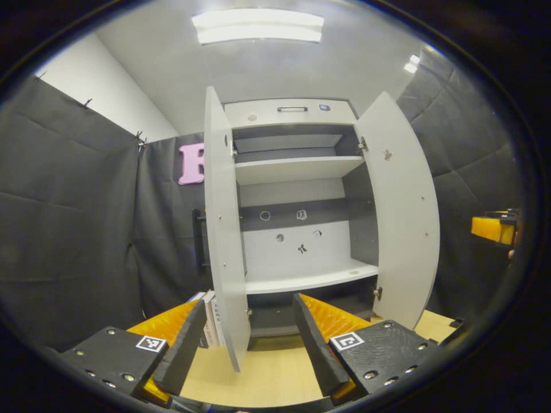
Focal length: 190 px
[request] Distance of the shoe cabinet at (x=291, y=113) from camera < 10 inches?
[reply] no
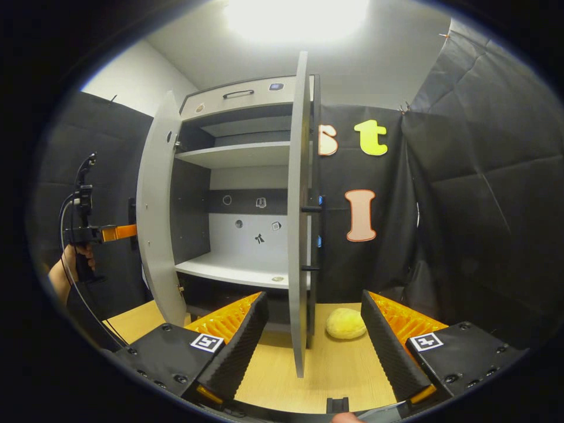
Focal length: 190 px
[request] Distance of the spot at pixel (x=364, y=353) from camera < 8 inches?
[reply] yes
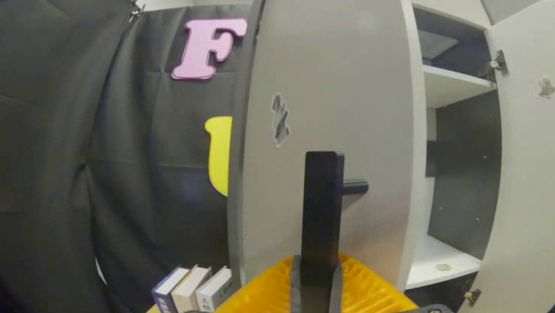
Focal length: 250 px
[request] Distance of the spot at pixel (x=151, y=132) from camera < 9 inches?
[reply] no
